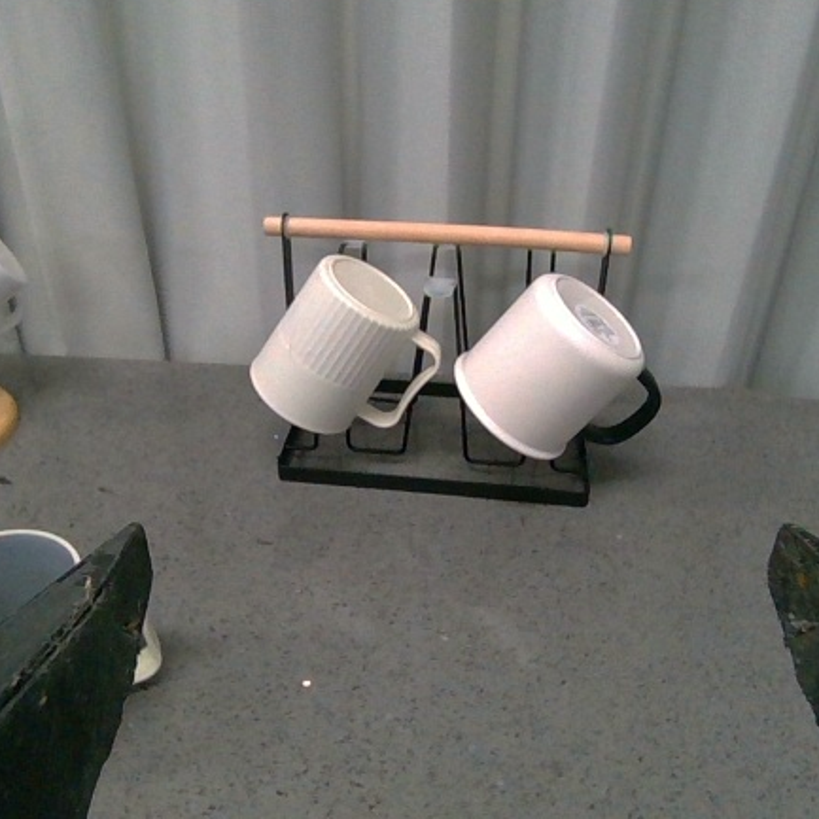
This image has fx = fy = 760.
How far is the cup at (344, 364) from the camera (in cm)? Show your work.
Real size ≈ 11.3 cm
Opposite edges: (302, 426), (398, 288)
Apparent size = √((398 − 302)² + (426 − 288)²) = 168 px
Distance from the camera = focal length × real size ÷ apparent size = 760 × 11.3 ÷ 168 = 51.1 cm
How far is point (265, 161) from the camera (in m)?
0.598
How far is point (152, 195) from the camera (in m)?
0.645
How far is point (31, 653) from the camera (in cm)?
7.2
